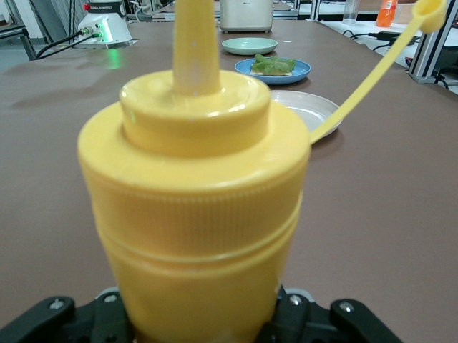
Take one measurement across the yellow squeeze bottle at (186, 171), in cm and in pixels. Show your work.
Physical size ≈ 5.2 cm
Edges: (83, 171), (304, 171)
Size in the image = 304 − 83 = 221 px
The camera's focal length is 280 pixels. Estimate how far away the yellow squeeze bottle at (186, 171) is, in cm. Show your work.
Depth = focal length × physical size / size in the image = 280 × 5.2 / 221 = 6.6 cm
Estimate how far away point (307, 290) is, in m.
0.228
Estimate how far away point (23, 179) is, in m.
0.369
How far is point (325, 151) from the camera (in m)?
0.411
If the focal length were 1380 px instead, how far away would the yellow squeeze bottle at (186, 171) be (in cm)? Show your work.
Depth = focal length × physical size / size in the image = 1380 × 5.2 / 221 = 32.5 cm
